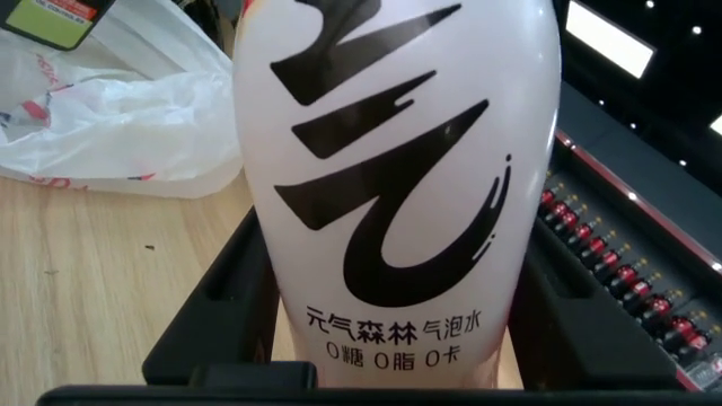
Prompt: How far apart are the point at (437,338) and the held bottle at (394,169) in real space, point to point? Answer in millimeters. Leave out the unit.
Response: 39

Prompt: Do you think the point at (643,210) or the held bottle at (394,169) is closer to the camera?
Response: held bottle at (394,169)

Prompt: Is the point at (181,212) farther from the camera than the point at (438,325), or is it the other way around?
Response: point at (181,212)

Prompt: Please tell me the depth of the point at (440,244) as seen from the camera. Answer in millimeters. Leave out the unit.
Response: 69

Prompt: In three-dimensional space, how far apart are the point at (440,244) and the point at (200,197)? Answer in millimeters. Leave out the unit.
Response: 273

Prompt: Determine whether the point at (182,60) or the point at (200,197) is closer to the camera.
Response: point at (200,197)

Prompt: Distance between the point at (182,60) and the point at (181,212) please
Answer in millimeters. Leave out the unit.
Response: 168

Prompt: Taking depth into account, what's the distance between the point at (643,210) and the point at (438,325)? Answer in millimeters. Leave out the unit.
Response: 1784

